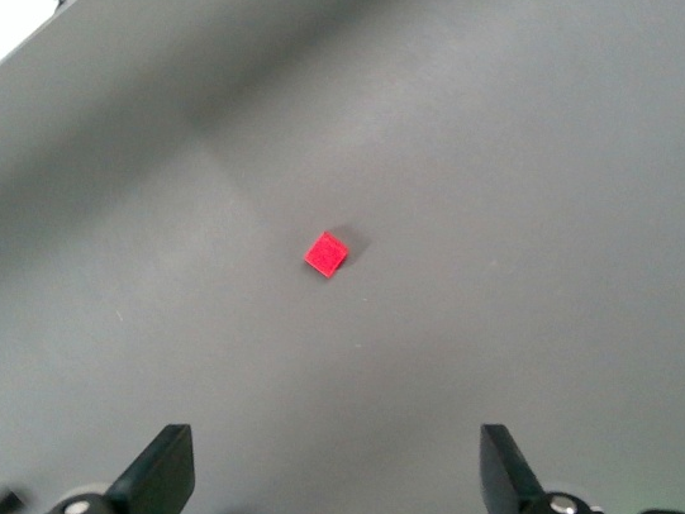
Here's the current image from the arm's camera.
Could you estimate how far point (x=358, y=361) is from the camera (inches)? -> about 23.8 in
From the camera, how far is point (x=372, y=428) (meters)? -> about 0.612 m
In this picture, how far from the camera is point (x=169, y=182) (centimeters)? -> about 58.9 cm
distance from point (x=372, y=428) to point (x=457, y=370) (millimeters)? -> about 130 mm
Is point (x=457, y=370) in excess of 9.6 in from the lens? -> yep
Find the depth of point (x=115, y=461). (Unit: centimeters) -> about 63.8 cm
